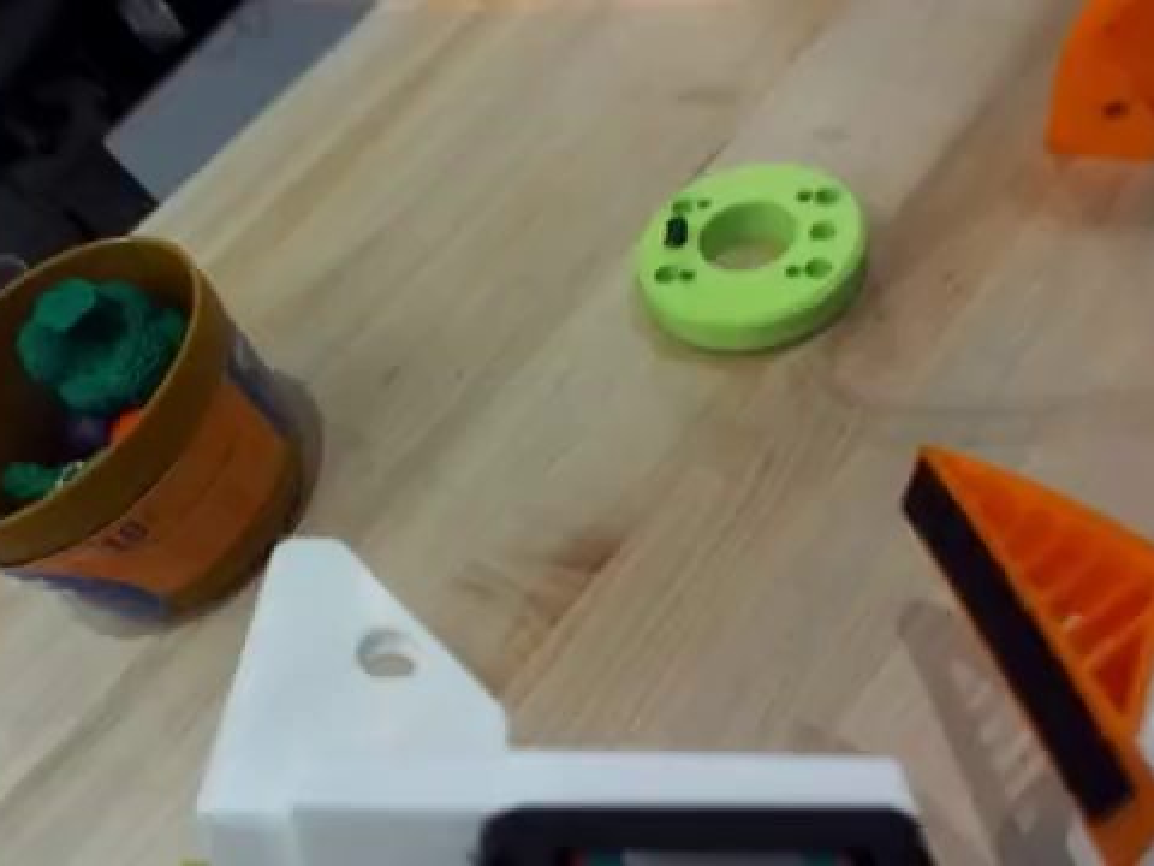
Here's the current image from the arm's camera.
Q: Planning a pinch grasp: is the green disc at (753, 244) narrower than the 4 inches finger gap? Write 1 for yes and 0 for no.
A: 1
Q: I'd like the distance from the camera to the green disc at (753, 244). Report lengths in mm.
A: Maybe 371 millimeters.
